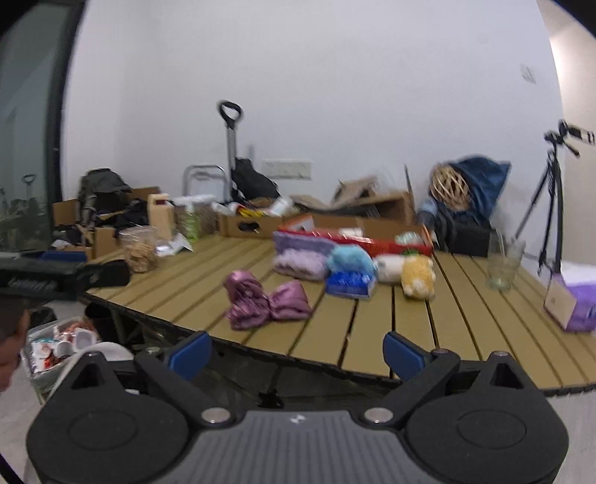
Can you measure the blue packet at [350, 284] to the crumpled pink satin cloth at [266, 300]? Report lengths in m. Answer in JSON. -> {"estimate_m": 0.153}
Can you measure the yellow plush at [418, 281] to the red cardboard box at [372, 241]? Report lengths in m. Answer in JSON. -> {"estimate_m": 0.146}
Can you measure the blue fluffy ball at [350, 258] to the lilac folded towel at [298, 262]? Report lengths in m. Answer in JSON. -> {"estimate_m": 0.095}
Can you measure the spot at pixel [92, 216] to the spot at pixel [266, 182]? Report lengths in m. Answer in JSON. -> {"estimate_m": 1.026}
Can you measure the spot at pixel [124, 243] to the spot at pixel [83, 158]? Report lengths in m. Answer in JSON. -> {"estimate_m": 1.595}
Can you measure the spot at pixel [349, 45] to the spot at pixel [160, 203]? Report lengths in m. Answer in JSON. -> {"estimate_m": 1.152}
